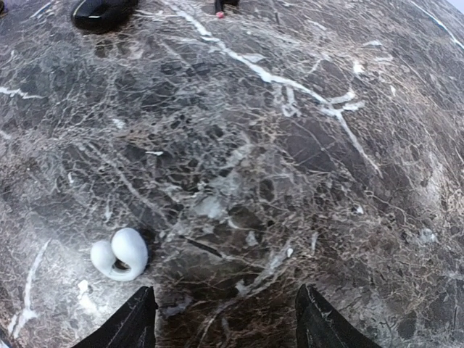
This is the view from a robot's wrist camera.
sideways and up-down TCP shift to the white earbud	42 mm to the left; 17 mm up
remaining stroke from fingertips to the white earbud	12 mm
